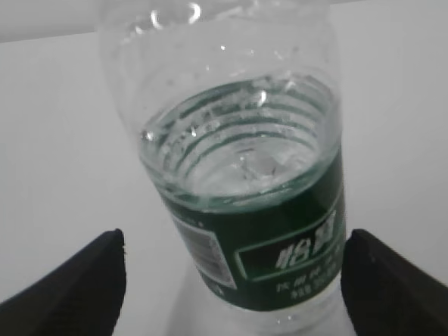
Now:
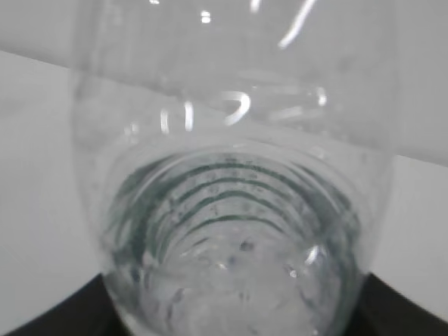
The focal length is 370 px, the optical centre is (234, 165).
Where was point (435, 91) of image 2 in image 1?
out of view
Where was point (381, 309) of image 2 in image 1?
on the gripper
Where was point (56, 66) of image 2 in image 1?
[6, 43]
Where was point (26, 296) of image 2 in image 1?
[12, 270]
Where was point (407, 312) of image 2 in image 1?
on the gripper
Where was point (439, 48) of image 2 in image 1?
out of view
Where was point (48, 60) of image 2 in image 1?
out of view
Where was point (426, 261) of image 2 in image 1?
out of view
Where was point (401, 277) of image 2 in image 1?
[438, 121]
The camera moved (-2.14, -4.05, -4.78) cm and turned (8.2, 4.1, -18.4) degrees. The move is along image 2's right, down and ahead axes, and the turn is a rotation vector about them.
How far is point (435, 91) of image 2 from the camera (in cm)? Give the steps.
In image 1: out of view, so can't triangulate
Estimated depth: about 40.0 cm
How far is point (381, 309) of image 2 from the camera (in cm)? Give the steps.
In image 1: it moves with the camera, so can't triangulate
Estimated depth: about 7.6 cm
